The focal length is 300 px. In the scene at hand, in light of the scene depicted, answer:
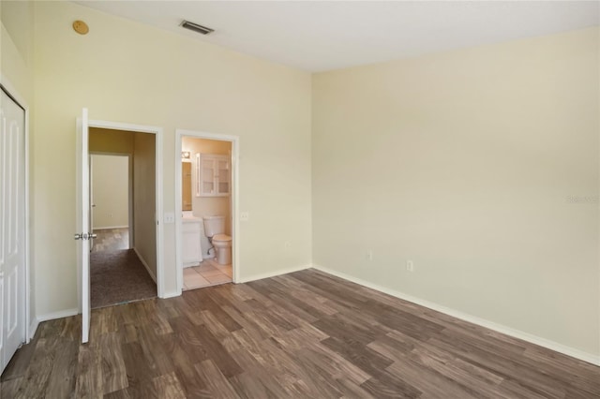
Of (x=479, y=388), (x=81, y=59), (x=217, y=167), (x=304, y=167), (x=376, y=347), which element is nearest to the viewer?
(x=479, y=388)

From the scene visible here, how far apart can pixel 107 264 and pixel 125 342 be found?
3327 millimetres

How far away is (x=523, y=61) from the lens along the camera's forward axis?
2.87 m

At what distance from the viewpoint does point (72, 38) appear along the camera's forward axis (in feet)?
10.3

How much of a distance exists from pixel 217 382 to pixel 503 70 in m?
3.76

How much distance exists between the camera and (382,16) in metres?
2.92

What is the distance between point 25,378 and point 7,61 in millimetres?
2290

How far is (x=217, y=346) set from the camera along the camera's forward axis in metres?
2.69

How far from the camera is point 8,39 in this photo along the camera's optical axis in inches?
85.1

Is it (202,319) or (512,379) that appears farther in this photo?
(202,319)

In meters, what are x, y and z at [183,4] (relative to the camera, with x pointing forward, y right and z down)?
(2.98, -1.15, -1.92)

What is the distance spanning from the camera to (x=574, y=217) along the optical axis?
262 cm

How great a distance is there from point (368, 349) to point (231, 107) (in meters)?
3.44

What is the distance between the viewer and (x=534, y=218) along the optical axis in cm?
283

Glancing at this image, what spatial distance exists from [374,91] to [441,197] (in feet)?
5.62

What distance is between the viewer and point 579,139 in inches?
102

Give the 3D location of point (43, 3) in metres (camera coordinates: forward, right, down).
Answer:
(2.99, -2.53, -1.94)

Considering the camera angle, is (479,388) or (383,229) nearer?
(479,388)

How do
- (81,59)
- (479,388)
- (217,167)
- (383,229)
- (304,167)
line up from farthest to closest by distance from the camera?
(217,167) → (304,167) → (383,229) → (81,59) → (479,388)

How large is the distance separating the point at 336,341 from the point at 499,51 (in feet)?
10.7

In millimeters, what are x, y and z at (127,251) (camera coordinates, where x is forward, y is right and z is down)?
(6660, -3803, 1144)

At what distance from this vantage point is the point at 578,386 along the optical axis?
2.22 metres
